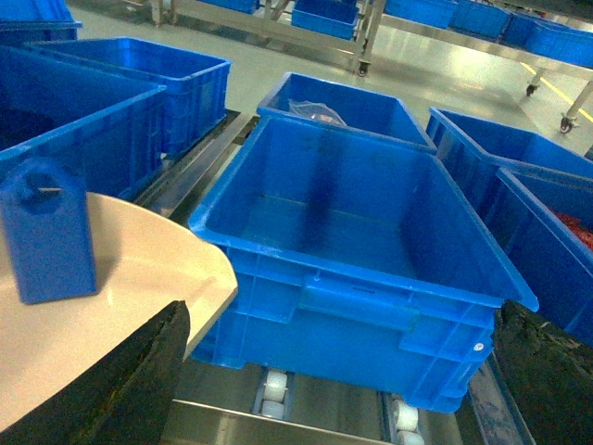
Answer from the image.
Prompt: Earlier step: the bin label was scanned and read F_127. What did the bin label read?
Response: The bin label read F_127.

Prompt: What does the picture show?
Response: Several blue containers sit on and around a metal conveyor or rack, with dark gripper parts at the lower edges and a curved beige surface on the left.

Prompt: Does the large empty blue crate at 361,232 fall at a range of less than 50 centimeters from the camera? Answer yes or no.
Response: no

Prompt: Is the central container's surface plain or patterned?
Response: Its surface is plain, with no printed pattern.

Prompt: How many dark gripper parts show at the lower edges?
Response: There are two dark gripper parts, one on each side.

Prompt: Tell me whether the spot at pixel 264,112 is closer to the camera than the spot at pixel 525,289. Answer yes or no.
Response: no

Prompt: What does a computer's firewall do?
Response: It monitors network traffic and blocks connections that its rules don't allow.

